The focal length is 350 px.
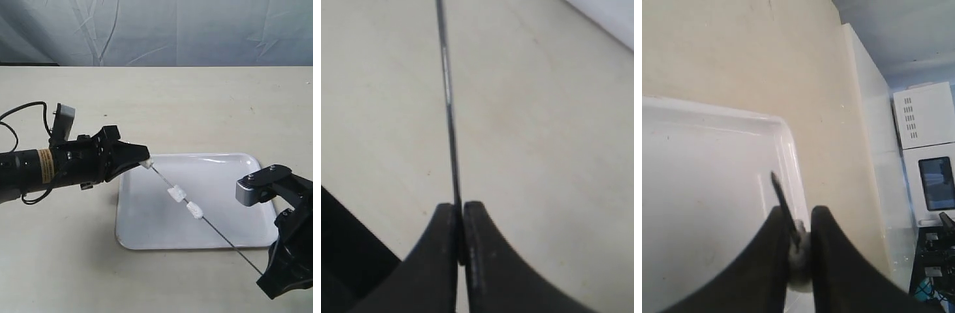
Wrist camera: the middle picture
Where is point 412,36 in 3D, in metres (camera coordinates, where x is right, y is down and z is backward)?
(-0.033, -0.060, -0.171)

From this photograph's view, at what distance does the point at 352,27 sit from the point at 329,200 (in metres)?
0.131

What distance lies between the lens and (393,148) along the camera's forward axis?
195 mm

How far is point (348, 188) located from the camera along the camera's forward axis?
213 millimetres

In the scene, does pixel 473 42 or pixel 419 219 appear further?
pixel 419 219

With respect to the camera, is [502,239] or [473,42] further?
[473,42]

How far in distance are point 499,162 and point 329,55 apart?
0.111 m

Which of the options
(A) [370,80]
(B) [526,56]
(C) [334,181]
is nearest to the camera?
(B) [526,56]

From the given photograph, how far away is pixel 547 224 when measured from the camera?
183 millimetres

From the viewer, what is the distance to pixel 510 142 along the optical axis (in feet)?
0.574

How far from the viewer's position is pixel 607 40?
149 millimetres

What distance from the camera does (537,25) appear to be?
0.154m

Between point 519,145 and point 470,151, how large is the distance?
0.086 ft

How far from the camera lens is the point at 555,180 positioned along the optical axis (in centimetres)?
17.5

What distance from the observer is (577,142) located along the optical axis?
16.6cm

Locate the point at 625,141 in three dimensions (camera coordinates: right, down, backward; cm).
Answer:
(6.6, -0.7, -16.0)

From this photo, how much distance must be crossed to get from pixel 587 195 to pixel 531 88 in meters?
0.058

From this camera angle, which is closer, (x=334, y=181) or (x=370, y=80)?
(x=370, y=80)

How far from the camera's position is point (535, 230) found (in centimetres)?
18.6

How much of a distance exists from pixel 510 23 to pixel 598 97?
52 mm

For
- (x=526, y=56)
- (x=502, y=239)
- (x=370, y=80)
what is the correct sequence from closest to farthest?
(x=502, y=239) → (x=526, y=56) → (x=370, y=80)

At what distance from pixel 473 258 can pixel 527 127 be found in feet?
0.320

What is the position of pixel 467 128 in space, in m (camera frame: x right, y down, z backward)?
(-0.005, -0.015, -0.179)
